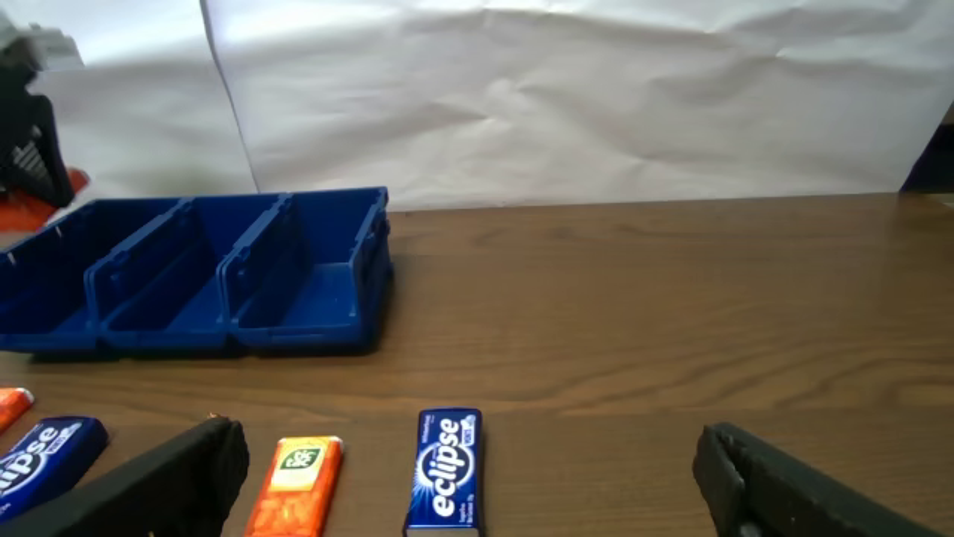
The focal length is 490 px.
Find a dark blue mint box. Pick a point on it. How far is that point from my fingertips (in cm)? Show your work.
Where the fingertips would meet: pixel (475, 423), depth ≈ 9.9 cm
Dark blue mint box: pixel (444, 513), depth ≈ 24.2 cm
Ahead = object depth − fingertip depth = 24.2 − 9.9 = 14.3 cm
Right of the fingertips ≈ -1.5 cm
Down from the fingertips ≈ 8.9 cm
Total distance = √(ahead² + right² + down²) = √(14.3² + (-1.5)² + 8.9²) = 16.9 cm
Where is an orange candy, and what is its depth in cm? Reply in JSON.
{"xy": [289, 513], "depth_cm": 25.1}
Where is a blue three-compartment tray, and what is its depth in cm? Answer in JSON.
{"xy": [176, 273], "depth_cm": 44.4}
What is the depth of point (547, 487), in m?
0.28
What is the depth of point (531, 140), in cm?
56.5
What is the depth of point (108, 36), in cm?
52.2
